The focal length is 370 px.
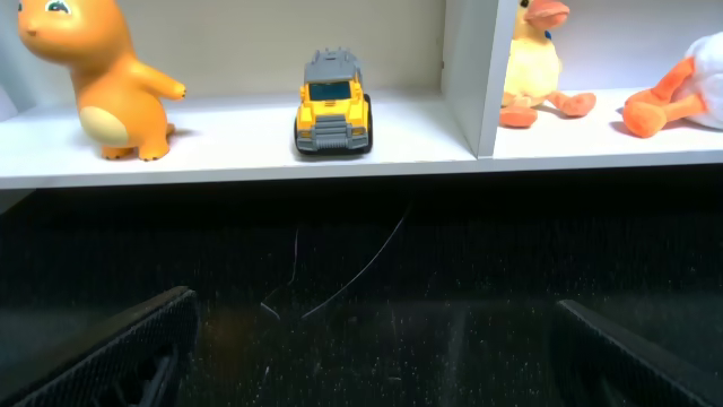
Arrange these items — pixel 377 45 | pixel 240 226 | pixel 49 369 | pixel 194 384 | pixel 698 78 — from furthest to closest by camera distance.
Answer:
pixel 377 45 > pixel 240 226 > pixel 698 78 > pixel 194 384 > pixel 49 369

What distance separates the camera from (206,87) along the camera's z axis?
0.452m

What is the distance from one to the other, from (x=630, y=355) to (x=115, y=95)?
0.341 meters

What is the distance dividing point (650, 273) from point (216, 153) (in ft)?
1.254

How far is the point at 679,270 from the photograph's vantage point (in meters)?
0.302

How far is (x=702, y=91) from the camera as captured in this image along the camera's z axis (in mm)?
287

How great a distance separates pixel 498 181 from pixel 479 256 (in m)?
0.141

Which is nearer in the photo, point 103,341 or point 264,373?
point 103,341

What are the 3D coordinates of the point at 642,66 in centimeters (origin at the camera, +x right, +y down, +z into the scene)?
(31.0, -14.9, 39.0)

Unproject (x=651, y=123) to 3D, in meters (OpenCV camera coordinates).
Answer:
(0.239, -0.065, 0.291)

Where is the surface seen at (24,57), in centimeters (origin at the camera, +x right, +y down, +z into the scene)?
(-40.2, -18.0, 44.3)

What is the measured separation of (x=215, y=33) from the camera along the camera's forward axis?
1.368 ft

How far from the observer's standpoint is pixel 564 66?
15.37 inches

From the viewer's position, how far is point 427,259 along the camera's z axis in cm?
33.3

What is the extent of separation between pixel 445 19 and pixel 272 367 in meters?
0.384

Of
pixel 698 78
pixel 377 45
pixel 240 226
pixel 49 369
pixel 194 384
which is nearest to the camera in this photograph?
pixel 49 369

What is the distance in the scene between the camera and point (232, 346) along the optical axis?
0.268 metres

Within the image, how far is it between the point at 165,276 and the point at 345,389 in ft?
0.661

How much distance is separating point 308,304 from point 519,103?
0.258 m

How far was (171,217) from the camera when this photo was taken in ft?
1.356

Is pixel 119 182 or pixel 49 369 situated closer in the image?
pixel 49 369

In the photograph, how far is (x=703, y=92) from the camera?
0.286 meters

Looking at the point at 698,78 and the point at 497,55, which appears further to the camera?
the point at 698,78
